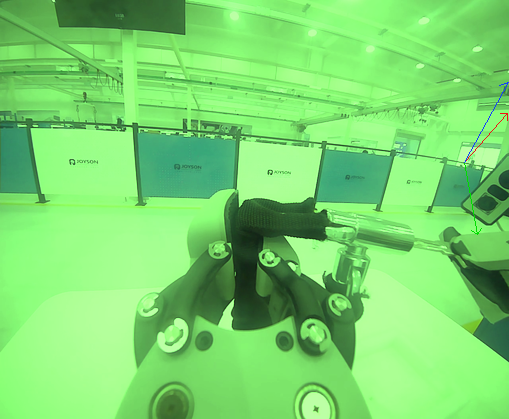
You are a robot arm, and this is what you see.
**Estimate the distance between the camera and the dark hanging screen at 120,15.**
2.14 meters

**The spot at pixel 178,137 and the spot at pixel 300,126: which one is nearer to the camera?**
The spot at pixel 178,137

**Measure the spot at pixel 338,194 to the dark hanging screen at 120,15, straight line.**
4.02 meters

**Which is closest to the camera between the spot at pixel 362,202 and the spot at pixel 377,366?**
The spot at pixel 377,366

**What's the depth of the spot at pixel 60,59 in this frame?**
3.98 meters

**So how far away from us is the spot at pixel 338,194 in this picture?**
3.28 meters

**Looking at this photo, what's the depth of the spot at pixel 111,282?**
1.27 meters

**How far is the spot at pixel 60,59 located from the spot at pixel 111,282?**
5.98 meters

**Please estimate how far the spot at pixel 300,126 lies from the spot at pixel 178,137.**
4.37 meters

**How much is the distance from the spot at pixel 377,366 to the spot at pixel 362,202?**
3.58 meters

